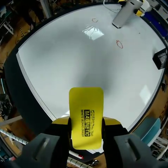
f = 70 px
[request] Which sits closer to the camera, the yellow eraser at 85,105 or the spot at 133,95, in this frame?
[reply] the yellow eraser at 85,105
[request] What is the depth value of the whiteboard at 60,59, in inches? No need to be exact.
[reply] about 9 inches
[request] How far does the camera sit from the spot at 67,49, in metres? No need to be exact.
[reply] about 0.22 metres
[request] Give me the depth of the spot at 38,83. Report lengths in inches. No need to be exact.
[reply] about 8 inches
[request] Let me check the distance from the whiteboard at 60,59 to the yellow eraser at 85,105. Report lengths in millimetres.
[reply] about 179 millimetres
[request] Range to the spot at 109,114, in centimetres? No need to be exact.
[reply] about 20 centimetres
